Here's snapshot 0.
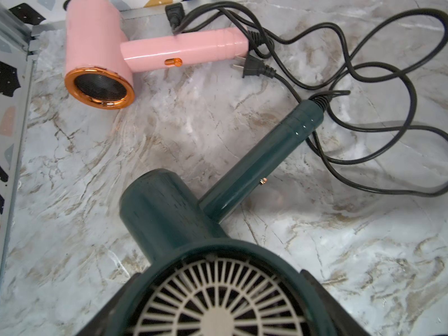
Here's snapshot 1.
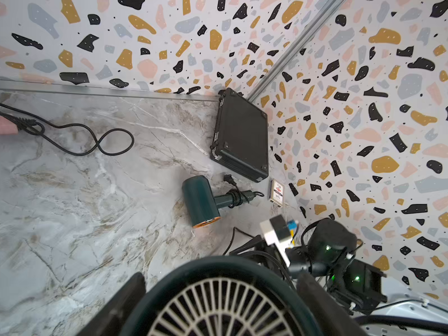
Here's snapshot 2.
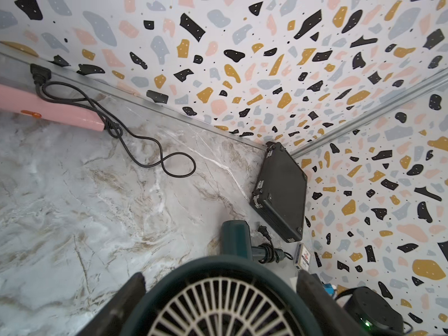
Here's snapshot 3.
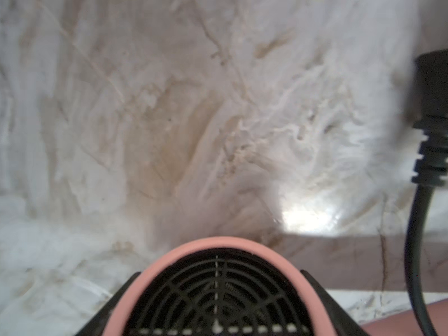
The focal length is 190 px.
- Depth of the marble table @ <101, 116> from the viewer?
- 7.5 centimeters.
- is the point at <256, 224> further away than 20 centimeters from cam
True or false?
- False.
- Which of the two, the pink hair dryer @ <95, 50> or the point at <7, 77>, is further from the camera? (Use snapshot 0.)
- The point at <7, 77>.
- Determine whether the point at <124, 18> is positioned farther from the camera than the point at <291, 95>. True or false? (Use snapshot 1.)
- False.
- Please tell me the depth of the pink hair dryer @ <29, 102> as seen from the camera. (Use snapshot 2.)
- 29.1 centimeters.
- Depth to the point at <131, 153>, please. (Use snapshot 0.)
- 26.2 centimeters.
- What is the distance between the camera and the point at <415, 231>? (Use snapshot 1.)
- 59.4 centimeters.
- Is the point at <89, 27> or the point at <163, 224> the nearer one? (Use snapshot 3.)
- The point at <89, 27>.
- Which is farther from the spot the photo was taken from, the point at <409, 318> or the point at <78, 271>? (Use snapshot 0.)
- The point at <78, 271>.
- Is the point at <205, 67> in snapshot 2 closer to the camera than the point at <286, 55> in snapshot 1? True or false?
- True.
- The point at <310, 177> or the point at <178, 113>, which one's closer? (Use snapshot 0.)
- The point at <310, 177>.
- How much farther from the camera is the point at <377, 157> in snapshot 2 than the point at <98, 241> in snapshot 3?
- 59.7 centimeters.
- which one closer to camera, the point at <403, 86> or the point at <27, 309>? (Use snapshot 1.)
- The point at <27, 309>.
